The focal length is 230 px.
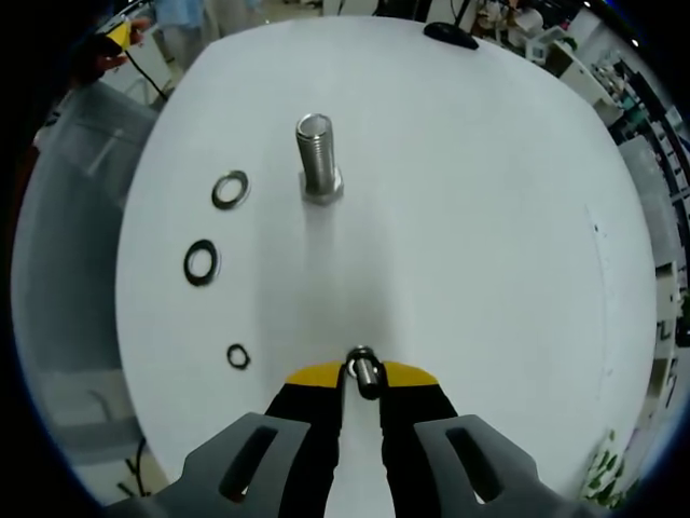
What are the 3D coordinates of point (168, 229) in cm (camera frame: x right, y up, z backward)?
(-15.8, 2.9, -14.7)

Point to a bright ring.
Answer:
(352,363)

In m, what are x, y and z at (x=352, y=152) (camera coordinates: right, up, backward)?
(-0.001, 0.087, -0.166)

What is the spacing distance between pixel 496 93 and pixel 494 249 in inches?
9.66

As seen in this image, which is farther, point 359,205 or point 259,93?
point 259,93

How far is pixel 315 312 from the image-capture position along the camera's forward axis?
0.142 m

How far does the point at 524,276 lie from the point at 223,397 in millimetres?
255

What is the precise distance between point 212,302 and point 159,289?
0.202 ft

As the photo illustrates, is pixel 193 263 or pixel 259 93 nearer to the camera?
pixel 193 263

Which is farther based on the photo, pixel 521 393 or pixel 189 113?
pixel 189 113

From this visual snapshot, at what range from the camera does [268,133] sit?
0.167 metres

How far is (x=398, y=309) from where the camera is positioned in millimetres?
145

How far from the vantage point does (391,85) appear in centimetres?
18.7

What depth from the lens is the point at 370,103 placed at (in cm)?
17.9

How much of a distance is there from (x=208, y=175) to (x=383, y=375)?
0.197 m

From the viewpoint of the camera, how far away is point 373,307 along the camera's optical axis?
14.4cm

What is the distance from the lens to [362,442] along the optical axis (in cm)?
12.5

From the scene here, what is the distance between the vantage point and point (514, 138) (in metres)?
0.185
